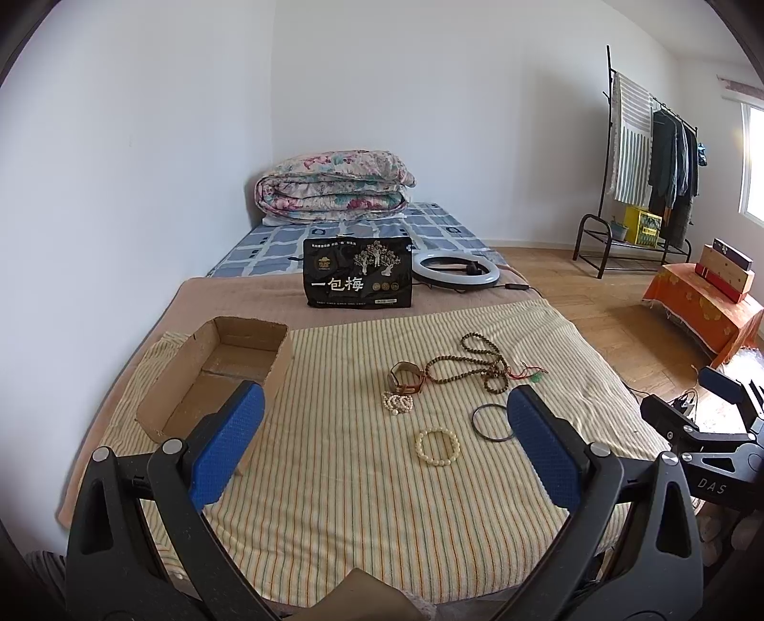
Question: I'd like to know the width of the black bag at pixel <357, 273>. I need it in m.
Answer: 0.153 m

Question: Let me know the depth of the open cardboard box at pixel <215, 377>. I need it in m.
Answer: 0.427 m

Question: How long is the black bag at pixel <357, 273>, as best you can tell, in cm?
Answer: 23.5 cm

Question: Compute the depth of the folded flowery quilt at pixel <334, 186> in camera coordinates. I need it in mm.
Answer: 1260 mm

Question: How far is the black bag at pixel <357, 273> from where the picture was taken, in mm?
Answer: 627 mm

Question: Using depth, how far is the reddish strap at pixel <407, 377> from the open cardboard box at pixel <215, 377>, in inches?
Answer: 12.7 in

